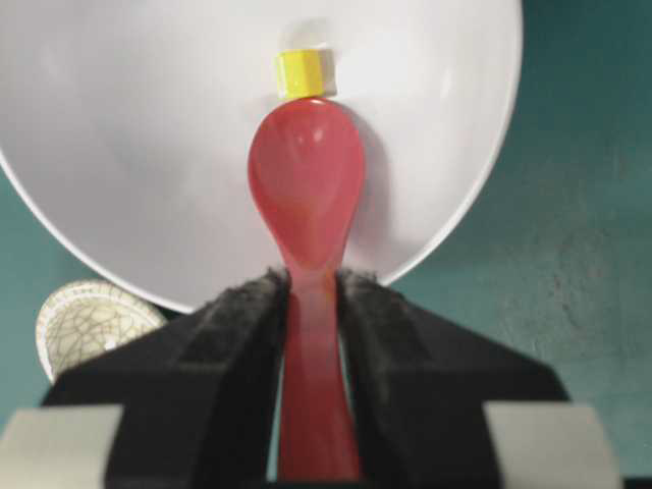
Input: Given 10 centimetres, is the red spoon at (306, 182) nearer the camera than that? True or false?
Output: False.
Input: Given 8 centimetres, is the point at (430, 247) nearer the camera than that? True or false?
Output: False.
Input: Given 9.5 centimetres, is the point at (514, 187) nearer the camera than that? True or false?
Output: False.
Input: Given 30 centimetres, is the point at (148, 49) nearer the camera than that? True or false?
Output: True.
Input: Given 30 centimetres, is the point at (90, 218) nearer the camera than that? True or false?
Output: True.
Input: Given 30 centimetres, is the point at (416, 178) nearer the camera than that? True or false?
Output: True.
